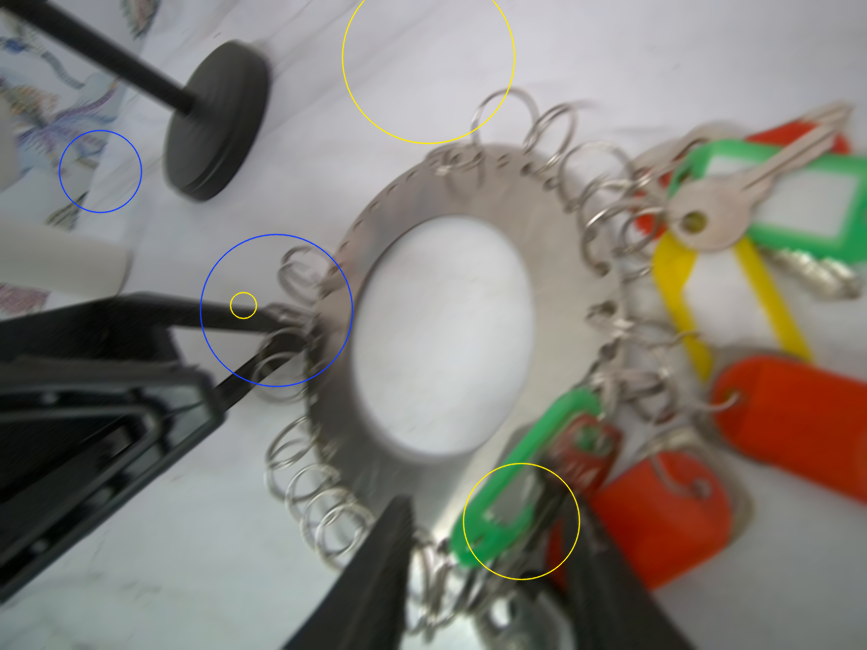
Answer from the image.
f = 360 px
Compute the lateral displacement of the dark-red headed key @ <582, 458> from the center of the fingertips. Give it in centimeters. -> 2.5 centimeters to the right.
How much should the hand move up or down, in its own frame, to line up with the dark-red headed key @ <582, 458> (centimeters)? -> 1.6 centimeters up.
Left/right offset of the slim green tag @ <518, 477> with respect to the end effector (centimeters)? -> 1.0 centimeters to the right.
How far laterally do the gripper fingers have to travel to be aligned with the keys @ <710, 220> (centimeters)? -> 5.9 centimeters to the right.
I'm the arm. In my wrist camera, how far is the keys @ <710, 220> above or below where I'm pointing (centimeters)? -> 6.4 centimeters up.
